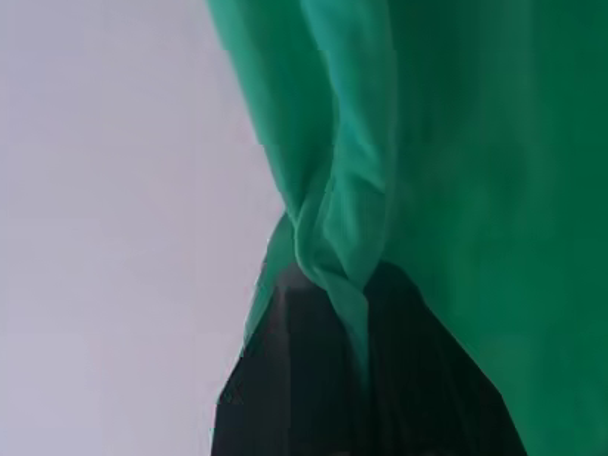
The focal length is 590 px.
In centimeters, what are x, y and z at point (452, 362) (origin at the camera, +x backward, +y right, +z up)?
(-7.0, 1.8, -1.6)

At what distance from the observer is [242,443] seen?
63 millimetres

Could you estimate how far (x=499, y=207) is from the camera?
10.9cm

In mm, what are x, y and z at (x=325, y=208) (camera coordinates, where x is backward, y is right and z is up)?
(-73, 3, 2)

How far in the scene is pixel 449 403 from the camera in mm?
66

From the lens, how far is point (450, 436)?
2.49 inches

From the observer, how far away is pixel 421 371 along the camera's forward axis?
0.069 m

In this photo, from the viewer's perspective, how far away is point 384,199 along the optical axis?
73mm

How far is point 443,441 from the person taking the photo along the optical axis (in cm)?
6.3

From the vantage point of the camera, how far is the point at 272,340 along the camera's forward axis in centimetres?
7.0

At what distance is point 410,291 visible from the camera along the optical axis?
0.074m

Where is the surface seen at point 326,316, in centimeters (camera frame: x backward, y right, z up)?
(-7.2, 0.3, -1.1)
